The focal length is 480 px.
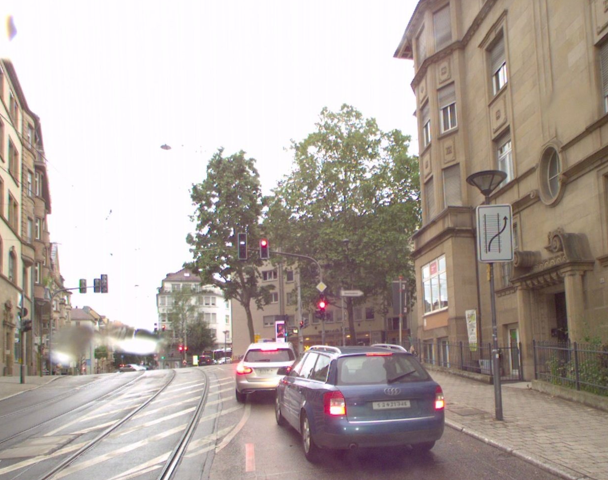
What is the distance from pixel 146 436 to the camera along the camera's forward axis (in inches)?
304

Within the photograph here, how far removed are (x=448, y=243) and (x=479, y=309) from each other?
2758 millimetres

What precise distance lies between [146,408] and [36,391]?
9.41 m

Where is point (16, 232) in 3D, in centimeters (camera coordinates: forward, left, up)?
(3296, 1834, 22)

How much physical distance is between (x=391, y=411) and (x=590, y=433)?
3.39m

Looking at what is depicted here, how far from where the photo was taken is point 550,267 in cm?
1255

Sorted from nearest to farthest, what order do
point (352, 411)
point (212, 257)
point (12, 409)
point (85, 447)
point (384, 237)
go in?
1. point (352, 411)
2. point (85, 447)
3. point (12, 409)
4. point (384, 237)
5. point (212, 257)

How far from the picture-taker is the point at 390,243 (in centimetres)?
4315

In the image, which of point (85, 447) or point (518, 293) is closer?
point (85, 447)

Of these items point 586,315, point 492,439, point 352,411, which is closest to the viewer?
point 352,411

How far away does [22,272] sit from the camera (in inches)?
1394

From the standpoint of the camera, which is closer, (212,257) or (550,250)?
(550,250)

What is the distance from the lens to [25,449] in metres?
7.15

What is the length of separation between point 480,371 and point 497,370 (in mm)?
1326

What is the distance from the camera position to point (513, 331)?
15.8m

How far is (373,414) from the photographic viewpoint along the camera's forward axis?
530 centimetres

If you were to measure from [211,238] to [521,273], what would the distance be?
42020 mm

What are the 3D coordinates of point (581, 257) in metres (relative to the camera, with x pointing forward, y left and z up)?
(11.85, -7.02, -0.44)

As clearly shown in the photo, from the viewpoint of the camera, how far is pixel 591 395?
8.41m

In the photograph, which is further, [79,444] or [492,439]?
[79,444]

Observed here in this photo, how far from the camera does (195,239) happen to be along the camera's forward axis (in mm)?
57827

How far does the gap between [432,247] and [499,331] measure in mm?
4928

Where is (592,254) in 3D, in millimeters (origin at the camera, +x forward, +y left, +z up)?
(11927, -7355, -375)
